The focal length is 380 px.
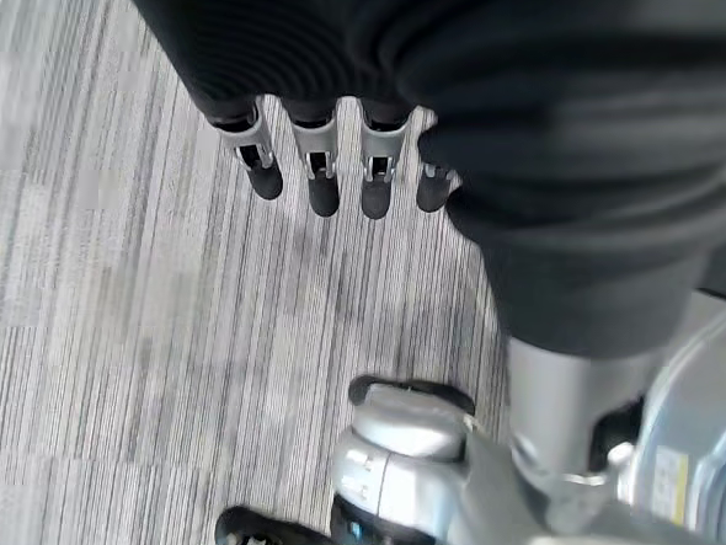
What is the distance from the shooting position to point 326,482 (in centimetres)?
53.3

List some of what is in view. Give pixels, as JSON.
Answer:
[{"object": "striped floor", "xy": [108, 342]}]

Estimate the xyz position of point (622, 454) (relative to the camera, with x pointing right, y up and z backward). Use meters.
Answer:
(0.056, -0.040, -0.082)

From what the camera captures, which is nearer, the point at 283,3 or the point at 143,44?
the point at 283,3

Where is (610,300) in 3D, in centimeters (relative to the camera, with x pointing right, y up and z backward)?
(3.9, -0.5, -6.0)

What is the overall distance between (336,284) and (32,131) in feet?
1.53

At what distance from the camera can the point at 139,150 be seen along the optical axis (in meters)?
0.56

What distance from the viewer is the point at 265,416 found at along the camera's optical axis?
534mm

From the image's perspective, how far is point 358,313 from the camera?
0.57 m

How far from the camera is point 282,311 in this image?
55.3 cm

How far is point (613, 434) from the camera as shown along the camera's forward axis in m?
0.08

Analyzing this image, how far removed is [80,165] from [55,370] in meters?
0.28

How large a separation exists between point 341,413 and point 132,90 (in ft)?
1.81

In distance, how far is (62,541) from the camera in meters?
0.49

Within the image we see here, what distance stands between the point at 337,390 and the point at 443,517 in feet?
0.98

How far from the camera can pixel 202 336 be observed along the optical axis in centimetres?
53.7

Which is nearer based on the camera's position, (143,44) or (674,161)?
(674,161)
